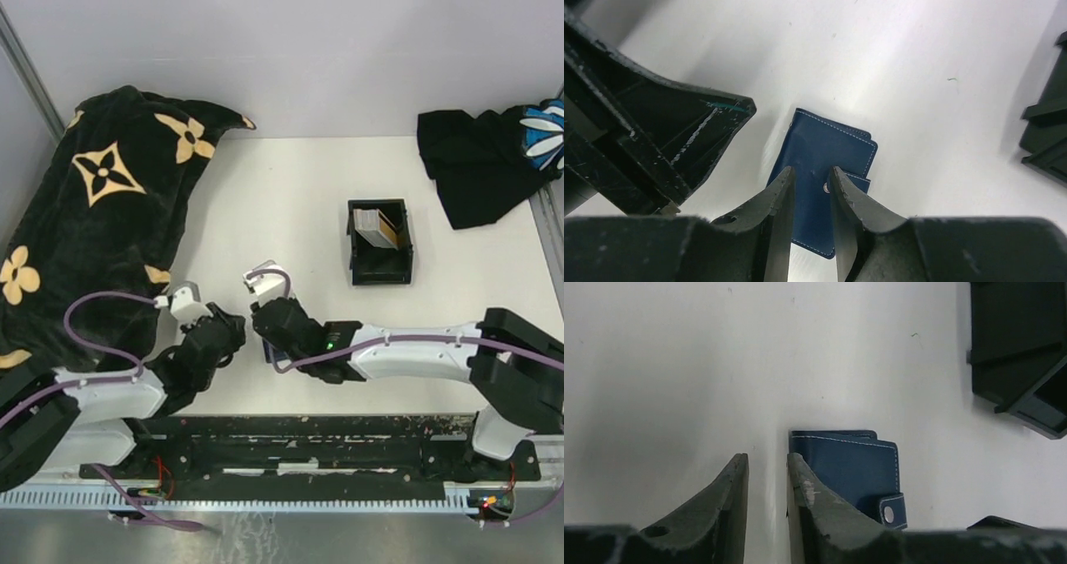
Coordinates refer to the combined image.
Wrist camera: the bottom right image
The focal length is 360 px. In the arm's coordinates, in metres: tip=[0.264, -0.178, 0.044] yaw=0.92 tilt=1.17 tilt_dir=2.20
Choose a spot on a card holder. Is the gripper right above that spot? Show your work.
Card holder: pixel (846, 465)
Spot straight below the gripper: (727, 465)
Error right in the image: about 0.068 m
Error up in the image: about 0.001 m
Image right, in the arm's axes = (cos(yaw), sin(yaw)) = (cos(0.92), sin(0.92)) = (0.606, 0.796)
Image up, in the arm's axes = (-sin(yaw), cos(yaw)) = (-0.796, 0.606)
Move = error right * image right + error up * image up = 0.068 * (0.606, 0.796) + 0.001 * (-0.796, 0.606) = (0.040, 0.055) m
Target = tip + move = (0.264, -0.178) + (0.040, 0.055) = (0.304, -0.123) m
Distance to move = sqrt(0.040^2 + 0.055^2) = 0.068 m
Lined up (within 0.02 m)? 0.068 >= 0.02, so no
